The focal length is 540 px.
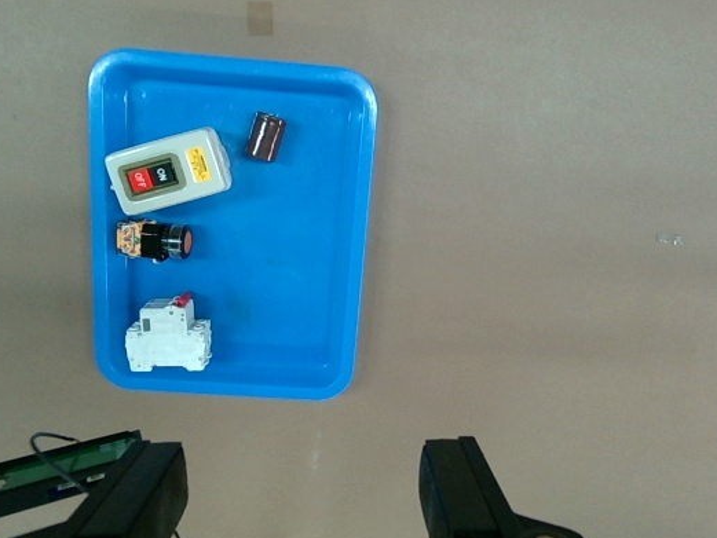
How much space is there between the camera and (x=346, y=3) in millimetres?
497

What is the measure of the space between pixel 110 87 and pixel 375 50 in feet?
0.817

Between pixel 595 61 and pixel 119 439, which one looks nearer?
pixel 119 439

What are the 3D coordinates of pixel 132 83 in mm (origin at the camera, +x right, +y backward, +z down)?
(-214, -495, -177)

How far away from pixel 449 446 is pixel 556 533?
4.9 cm

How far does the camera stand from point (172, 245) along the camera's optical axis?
50.8cm

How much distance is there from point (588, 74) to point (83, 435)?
65.8 cm

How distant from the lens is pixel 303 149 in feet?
1.729

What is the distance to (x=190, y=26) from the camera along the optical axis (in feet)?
1.608

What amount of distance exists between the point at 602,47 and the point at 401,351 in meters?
0.367

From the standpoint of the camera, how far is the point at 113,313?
1.730ft

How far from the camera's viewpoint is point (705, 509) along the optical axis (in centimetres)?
67.5

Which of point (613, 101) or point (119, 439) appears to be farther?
point (613, 101)

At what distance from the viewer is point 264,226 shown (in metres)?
0.542

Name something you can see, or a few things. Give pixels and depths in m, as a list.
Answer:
- blue tray (352, 207): 0.521 m

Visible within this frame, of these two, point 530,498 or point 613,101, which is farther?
point 530,498

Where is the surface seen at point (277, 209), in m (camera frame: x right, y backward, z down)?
(-0.083, -0.540, -0.060)

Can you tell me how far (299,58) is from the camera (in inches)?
19.90
